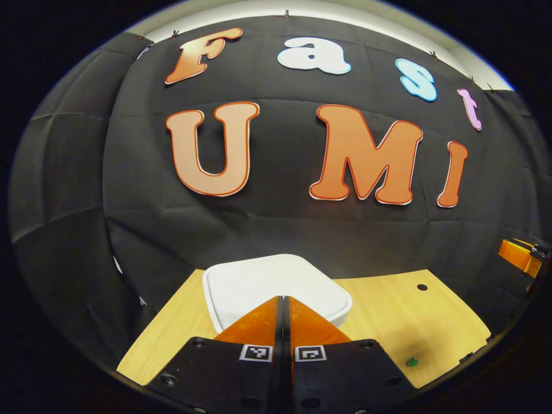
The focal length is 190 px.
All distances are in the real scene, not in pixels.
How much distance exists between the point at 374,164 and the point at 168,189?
70.1 cm

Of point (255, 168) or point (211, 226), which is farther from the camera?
point (211, 226)

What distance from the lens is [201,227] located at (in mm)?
656

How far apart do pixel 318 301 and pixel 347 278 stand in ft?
1.864

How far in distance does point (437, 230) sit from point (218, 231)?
94.1cm

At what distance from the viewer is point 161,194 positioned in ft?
1.924

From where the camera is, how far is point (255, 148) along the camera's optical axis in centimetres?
51.4

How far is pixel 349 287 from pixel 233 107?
0.869 m

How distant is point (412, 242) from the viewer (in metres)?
0.617

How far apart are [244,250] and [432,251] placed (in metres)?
0.876

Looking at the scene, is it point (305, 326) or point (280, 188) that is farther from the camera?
point (280, 188)

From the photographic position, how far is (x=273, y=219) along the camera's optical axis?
605 millimetres

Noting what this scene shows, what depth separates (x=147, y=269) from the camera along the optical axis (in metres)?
0.675

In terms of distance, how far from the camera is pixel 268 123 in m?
0.488

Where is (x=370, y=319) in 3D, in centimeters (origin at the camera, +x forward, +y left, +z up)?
(46.8, -32.6, -44.1)

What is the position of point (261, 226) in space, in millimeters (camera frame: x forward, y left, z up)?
(621, 48, -74)

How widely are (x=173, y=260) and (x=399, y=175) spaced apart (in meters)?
0.984

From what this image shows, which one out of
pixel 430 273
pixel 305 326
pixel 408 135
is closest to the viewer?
pixel 305 326

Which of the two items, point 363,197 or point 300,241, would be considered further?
point 300,241

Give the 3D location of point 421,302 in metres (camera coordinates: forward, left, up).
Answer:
(0.479, -0.595, -0.439)

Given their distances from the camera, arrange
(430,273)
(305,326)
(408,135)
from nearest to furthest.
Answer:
(305,326) < (408,135) < (430,273)

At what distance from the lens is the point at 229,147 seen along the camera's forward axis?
20.17 inches

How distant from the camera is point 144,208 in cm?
58.2
